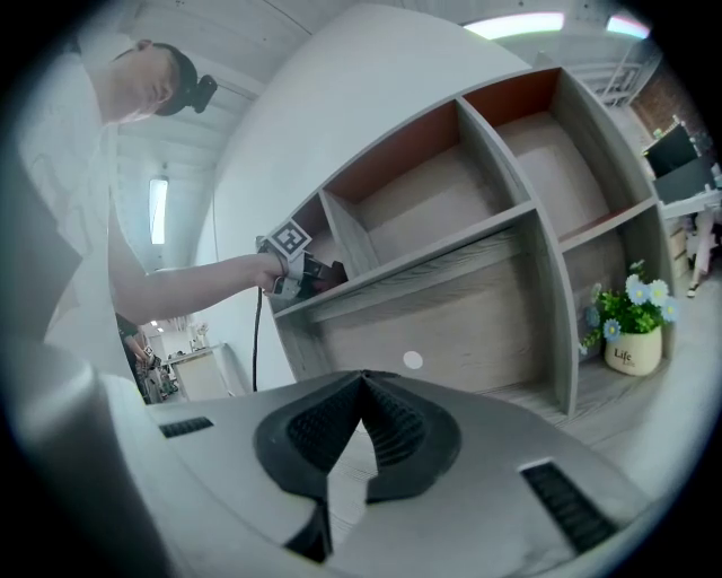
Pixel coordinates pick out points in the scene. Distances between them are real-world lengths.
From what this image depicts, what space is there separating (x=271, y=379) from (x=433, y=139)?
1.265m

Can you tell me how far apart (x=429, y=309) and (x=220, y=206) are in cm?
175.6

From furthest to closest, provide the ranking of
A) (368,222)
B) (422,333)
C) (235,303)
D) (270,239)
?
(235,303) > (368,222) > (422,333) > (270,239)

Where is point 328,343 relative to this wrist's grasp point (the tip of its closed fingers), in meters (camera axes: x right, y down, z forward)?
(-0.098, 0.146, 0.443)

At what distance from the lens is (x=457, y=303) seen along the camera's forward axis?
1.111ft

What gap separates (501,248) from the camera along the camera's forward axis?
10.76 inches

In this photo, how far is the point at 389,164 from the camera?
12.57 inches

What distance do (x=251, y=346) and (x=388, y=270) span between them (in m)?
1.125

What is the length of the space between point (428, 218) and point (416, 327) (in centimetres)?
25.8

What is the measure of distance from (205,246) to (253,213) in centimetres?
131.3

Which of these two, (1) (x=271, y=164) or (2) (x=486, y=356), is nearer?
(2) (x=486, y=356)

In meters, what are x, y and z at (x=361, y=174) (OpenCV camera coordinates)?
(0.004, -0.238, 0.329)

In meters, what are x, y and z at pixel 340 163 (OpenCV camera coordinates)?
(-0.064, -0.391, 0.476)

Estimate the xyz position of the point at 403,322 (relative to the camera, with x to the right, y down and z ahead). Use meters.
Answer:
(0.108, 0.094, 0.410)

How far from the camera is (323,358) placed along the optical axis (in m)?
0.560

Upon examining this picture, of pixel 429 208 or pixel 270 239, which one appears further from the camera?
pixel 429 208

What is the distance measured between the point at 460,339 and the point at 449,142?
435mm

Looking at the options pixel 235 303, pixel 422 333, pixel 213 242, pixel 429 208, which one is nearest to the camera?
pixel 429 208

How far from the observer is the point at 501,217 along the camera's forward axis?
0.582ft

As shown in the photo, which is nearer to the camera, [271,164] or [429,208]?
[429,208]

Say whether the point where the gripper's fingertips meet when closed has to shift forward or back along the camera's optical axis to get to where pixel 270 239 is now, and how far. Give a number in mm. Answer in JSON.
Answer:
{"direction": "forward", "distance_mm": 186}

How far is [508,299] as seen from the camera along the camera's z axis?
0.281m

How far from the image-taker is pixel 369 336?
465mm

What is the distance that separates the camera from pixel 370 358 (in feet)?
1.546

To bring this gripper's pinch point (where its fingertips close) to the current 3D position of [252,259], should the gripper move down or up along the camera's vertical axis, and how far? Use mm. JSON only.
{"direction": "up", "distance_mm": 103}

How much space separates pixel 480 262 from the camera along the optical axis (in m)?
0.300

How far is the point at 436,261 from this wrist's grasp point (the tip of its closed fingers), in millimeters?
309
